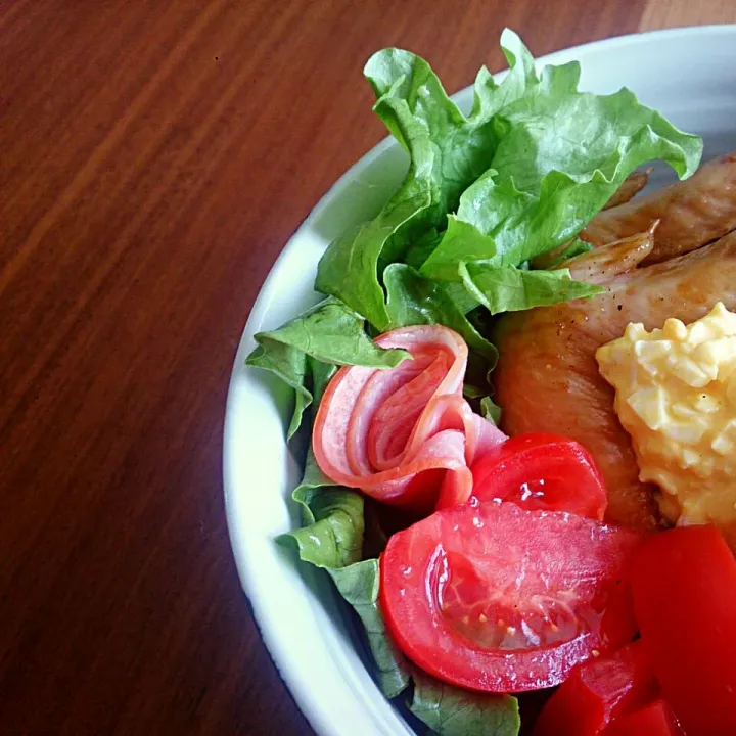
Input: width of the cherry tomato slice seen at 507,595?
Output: 3.0 centimetres.
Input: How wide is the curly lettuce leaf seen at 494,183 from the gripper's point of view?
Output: 6.4 centimetres.
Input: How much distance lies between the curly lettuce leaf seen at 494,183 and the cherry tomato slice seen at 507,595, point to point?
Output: 7.0 centimetres.
